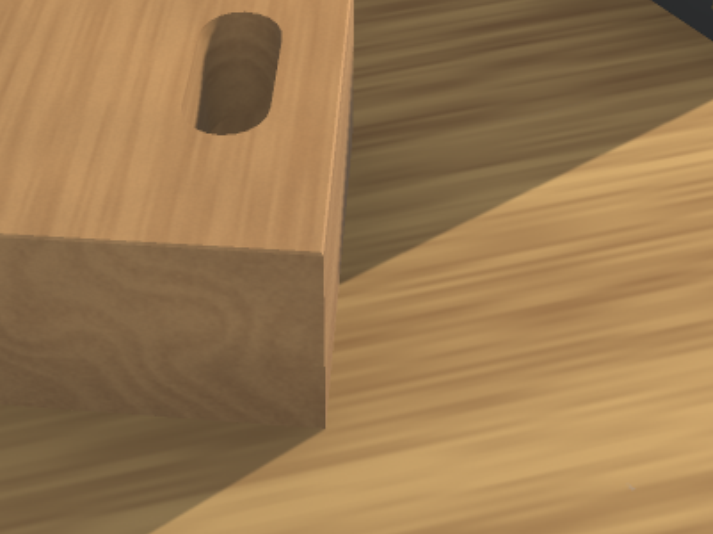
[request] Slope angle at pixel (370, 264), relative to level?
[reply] 0 degrees
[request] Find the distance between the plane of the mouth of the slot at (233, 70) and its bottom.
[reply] 3.0 centimetres
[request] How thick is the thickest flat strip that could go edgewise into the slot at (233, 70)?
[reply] 1.8 centimetres
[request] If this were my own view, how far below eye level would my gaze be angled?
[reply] 49 degrees
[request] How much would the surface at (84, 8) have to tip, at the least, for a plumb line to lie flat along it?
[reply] 90 degrees
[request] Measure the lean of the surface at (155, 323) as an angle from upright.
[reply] 0 degrees
